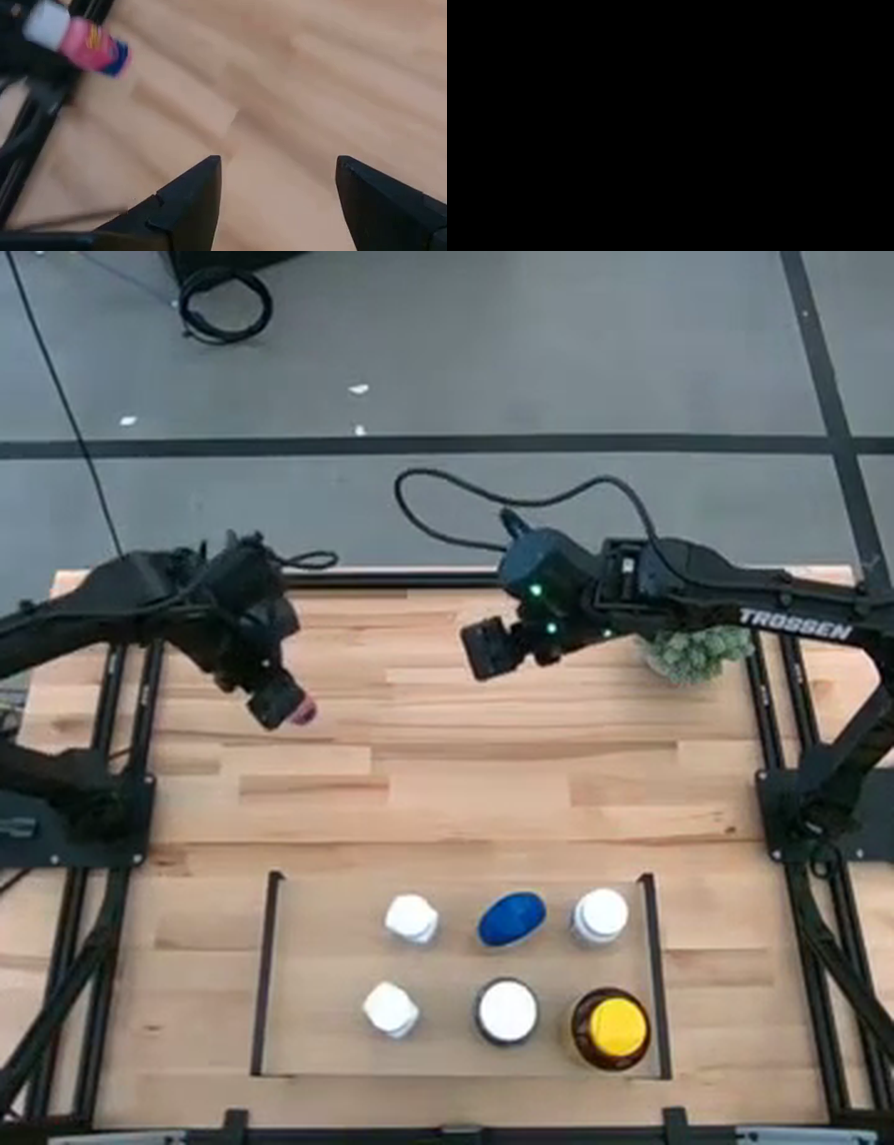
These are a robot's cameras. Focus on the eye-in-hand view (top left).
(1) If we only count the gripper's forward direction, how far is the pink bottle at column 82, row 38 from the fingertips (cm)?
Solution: Approx. 17.1 cm.
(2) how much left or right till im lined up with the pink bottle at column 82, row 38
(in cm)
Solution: Looks like 15.8 cm left.
